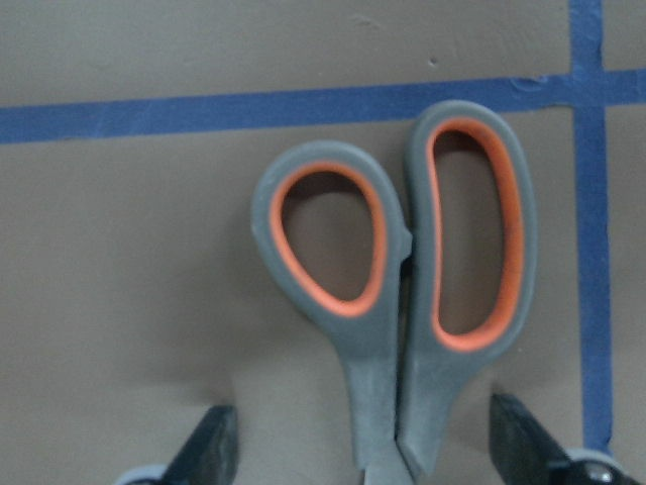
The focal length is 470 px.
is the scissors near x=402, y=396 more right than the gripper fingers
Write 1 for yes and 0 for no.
1

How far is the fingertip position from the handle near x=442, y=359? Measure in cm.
roughly 4.4 centimeters

